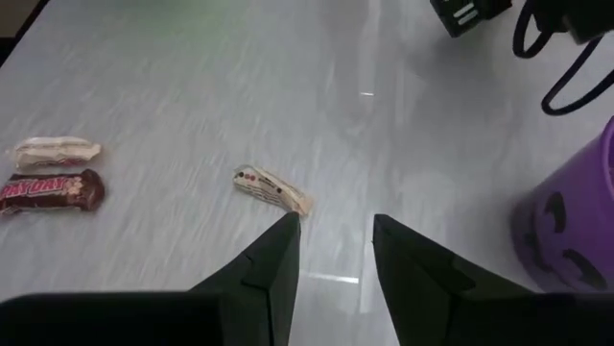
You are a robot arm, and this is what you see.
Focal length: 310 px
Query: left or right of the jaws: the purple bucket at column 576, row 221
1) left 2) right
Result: 2
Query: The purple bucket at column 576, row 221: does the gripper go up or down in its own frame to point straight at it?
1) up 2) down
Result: 2
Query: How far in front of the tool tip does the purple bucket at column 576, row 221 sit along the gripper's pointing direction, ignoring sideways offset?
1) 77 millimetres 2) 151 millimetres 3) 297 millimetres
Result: 1
